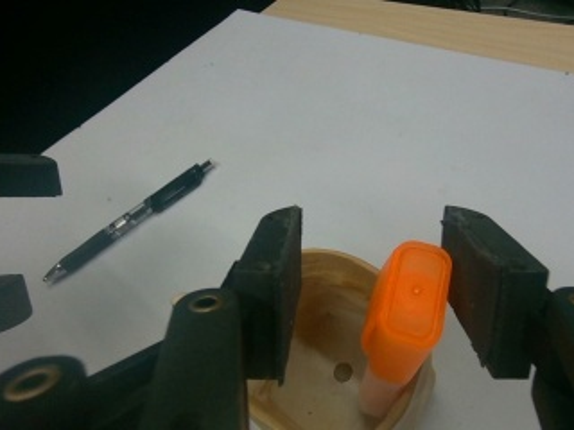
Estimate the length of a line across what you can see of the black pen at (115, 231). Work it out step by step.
True size ≈ 14.8 cm
Opposite edges: (46, 280), (213, 163)
Size in the image = √((213 - 46)² + (280 - 163)²) = 204 px
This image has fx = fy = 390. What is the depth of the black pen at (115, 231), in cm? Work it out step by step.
Depth = focal length × true size / size in the image = 390 × 14.8 / 204 = 28.3 cm
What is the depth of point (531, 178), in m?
0.244
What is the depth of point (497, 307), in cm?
7.3
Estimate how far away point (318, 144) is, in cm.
31.1
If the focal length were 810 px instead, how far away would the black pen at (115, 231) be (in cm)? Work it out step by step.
Depth = focal length × true size / size in the image = 810 × 14.8 / 204 = 58.8 cm
